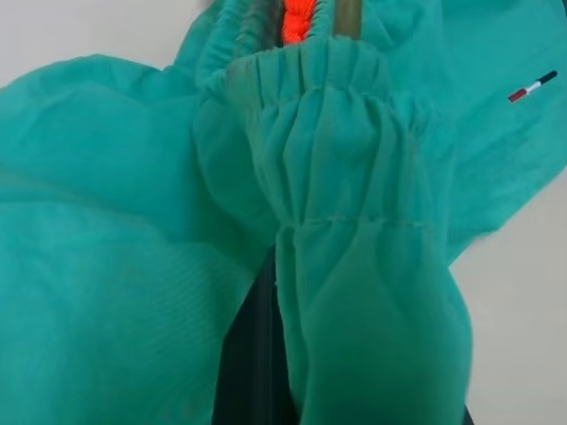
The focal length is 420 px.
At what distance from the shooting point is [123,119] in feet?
0.53

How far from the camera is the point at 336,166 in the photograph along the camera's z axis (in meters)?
0.07

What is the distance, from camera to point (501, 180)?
18.1 centimetres

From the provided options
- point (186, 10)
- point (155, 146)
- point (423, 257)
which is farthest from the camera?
point (186, 10)

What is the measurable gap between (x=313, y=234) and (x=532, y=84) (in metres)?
0.18

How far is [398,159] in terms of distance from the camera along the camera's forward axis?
0.07 m

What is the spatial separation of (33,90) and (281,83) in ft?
0.42

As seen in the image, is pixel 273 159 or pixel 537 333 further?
pixel 537 333

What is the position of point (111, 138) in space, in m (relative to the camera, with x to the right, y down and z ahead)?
(-0.065, -0.028, 0.156)

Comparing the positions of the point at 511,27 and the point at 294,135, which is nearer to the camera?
the point at 294,135

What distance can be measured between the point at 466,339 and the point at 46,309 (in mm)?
112

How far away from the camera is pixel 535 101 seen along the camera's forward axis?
0.20 m

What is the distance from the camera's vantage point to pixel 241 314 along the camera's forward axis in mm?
70

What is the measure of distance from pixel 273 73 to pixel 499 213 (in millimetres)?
137

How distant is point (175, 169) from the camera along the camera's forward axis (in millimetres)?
150

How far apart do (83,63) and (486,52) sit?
180 millimetres

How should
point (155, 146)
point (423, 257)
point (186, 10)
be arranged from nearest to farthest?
point (423, 257), point (155, 146), point (186, 10)

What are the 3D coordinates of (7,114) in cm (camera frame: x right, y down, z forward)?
(-10.3, -3.7, 15.3)

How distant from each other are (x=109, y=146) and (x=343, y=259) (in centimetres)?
12.1

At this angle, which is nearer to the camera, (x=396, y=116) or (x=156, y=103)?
(x=396, y=116)

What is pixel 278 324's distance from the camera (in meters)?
0.07

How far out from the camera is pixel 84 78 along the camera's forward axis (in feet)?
0.56

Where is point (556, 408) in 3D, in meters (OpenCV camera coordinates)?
(0.111, 0.080, 0.169)
